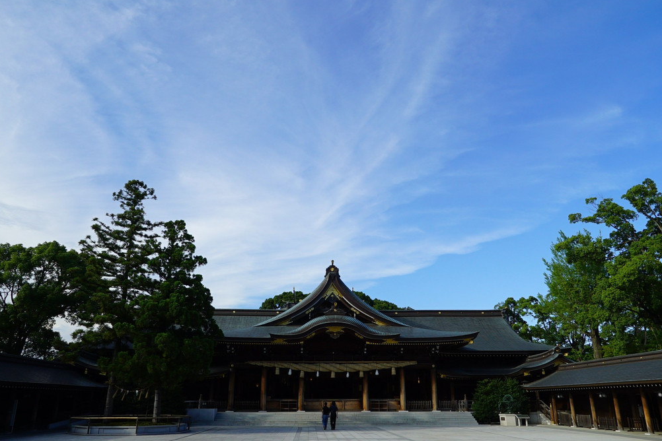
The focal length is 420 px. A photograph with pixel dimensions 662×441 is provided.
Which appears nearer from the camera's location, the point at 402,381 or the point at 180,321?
the point at 180,321

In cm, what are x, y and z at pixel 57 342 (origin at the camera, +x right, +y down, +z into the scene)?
(-1508, 672, 2295)

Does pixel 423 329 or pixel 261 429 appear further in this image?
pixel 423 329

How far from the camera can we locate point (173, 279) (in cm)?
2289

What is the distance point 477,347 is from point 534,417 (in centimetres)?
633

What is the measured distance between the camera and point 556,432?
65.9 ft

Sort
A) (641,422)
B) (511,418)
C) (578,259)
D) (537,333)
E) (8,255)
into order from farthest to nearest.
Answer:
(537,333) > (578,259) > (8,255) > (511,418) > (641,422)

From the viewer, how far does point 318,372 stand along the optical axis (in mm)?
28513

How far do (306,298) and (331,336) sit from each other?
13.8 ft

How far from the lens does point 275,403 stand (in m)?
28.2

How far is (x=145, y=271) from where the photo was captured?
77.2 feet

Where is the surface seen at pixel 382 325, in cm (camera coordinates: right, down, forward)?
(398, 811, 3194)

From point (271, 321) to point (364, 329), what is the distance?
25.9 ft

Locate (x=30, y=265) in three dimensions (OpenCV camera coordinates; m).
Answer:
(-20.33, 3.03, 28.24)

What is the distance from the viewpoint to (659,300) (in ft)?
98.6

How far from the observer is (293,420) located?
25355 mm

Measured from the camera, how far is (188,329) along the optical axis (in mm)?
21832

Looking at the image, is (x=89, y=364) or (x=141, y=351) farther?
(x=89, y=364)

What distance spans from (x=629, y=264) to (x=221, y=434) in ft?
94.9

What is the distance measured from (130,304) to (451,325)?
2693 cm

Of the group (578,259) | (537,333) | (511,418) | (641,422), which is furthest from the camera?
(537,333)

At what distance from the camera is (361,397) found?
1170 inches

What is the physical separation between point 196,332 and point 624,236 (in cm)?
3408
